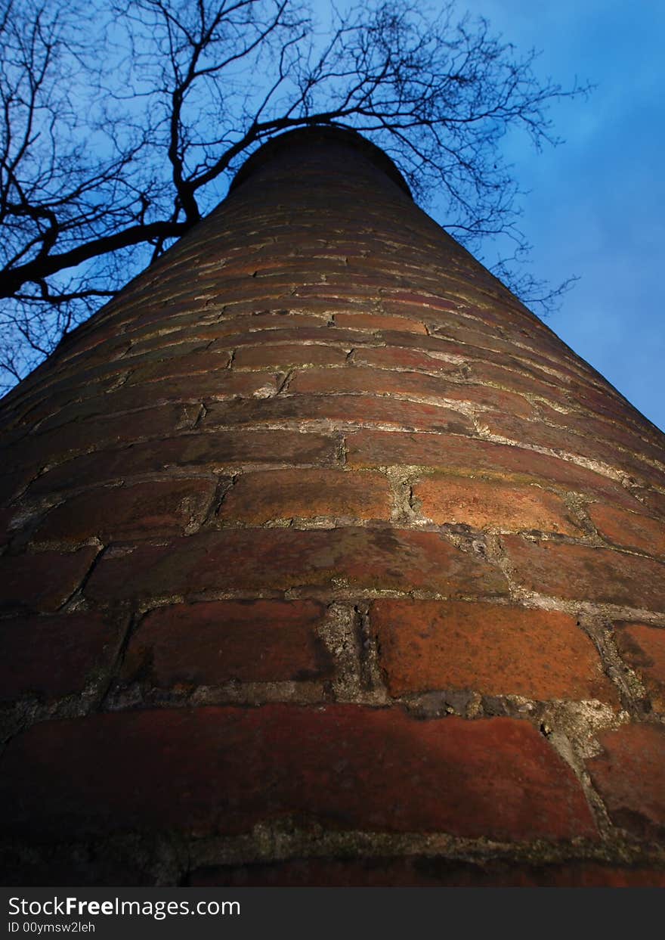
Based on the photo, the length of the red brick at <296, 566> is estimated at 21.0 cm.
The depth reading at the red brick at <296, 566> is 34.2 cm.
